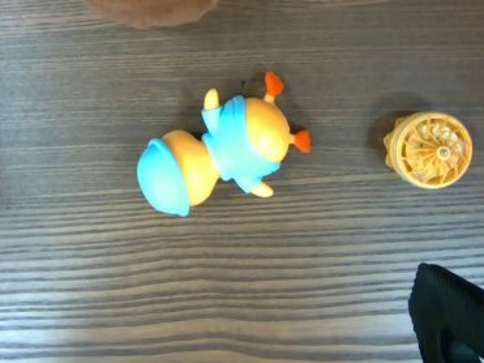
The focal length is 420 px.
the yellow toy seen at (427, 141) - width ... 2in
